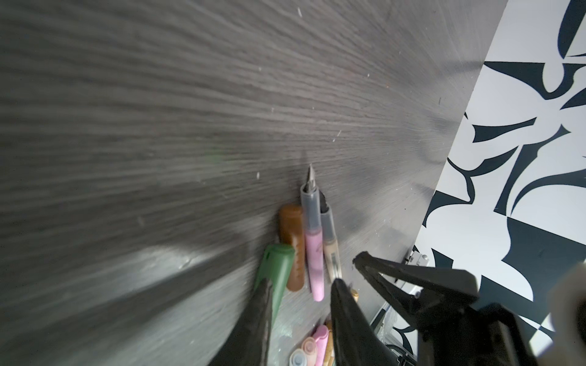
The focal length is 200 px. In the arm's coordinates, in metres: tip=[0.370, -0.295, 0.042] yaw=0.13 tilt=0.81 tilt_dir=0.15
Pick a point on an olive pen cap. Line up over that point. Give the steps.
Olive pen cap: pixel (279, 253)
Where the gripper would land: (275, 271)
Offset right in the picture ≈ 0.004 m
Offset up in the picture ≈ 0.008 m
Picture right, in the arm's axes = (cos(yaw), sin(yaw)) = (cos(0.13), sin(0.13)) = (0.992, 0.130)
Picture up, in the arm's axes = (-sin(yaw), cos(yaw)) = (-0.130, 0.992)
Move = offset right × picture right + offset up × picture up = 0.004 × (0.992, 0.130) + 0.008 × (-0.130, 0.992) = (0.003, 0.008) m
Goal = tip + move = (0.370, -0.295) + (0.003, 0.008) = (0.373, -0.287) m
Distance to move = √(0.003² + 0.008²) = 0.009 m
Lined up before moving (within 0.02 m)? 0.009 < 0.02, so yes
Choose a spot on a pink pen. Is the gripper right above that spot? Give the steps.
Pink pen: pixel (310, 192)
Where the gripper would land: (275, 271)
Offset right in the picture ≈ 0.029 m
Offset up in the picture ≈ 0.030 m
Picture right, in the arm's axes = (cos(yaw), sin(yaw)) = (cos(0.13), sin(0.13)) = (0.992, 0.130)
Picture up, in the arm's axes = (-sin(yaw), cos(yaw)) = (-0.130, 0.992)
Move = offset right × picture right + offset up × picture up = 0.029 × (0.992, 0.130) + 0.030 × (-0.130, 0.992) = (0.025, 0.034) m
Goal = tip + move = (0.370, -0.295) + (0.025, 0.034) = (0.395, -0.261) m
Distance to move = √(0.025² + 0.034²) = 0.042 m
Lined up (within 0.02 m)? 0.042 ≥ 0.02, so no
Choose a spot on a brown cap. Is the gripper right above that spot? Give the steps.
Brown cap: pixel (291, 211)
Where the gripper would land: (275, 271)
Offset right in the picture ≈ 0.017 m
Offset up in the picture ≈ 0.024 m
Picture right, in the arm's axes = (cos(yaw), sin(yaw)) = (cos(0.13), sin(0.13)) = (0.992, 0.130)
Picture up, in the arm's axes = (-sin(yaw), cos(yaw)) = (-0.130, 0.992)
Move = offset right × picture right + offset up × picture up = 0.017 × (0.992, 0.130) + 0.024 × (-0.130, 0.992) = (0.014, 0.026) m
Goal = tip + move = (0.370, -0.295) + (0.014, 0.026) = (0.384, -0.269) m
Distance to move = √(0.014² + 0.026²) = 0.030 m
Lined up (within 0.02 m)? 0.030 ≥ 0.02, so no
